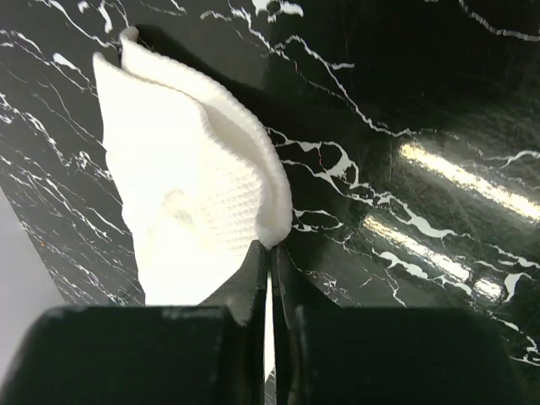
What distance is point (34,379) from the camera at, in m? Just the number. 0.03
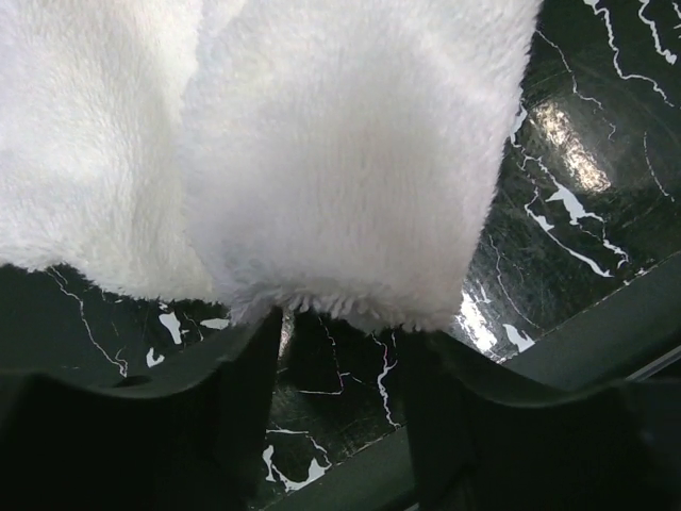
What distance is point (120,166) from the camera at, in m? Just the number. 0.13
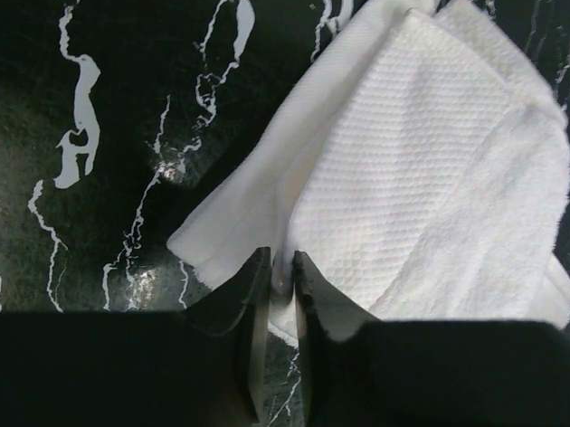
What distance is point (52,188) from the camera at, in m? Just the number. 0.14
